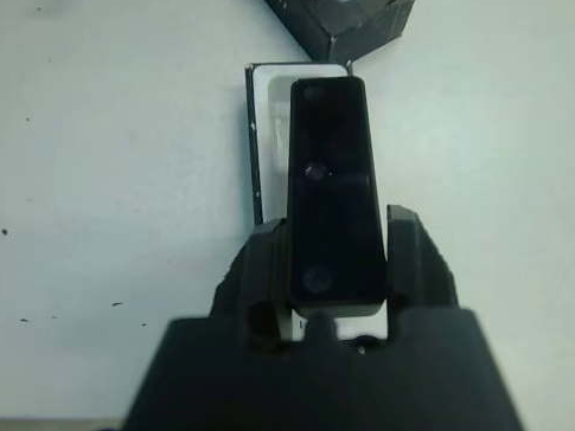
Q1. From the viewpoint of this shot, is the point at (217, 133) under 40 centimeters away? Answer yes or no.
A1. Yes

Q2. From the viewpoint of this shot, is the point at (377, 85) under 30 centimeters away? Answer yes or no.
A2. Yes

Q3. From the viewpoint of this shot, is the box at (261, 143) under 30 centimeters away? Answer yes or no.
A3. Yes

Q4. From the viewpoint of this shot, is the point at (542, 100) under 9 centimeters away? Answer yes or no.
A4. No

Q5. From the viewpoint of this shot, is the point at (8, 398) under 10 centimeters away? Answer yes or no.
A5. No

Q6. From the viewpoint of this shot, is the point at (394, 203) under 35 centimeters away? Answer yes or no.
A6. Yes

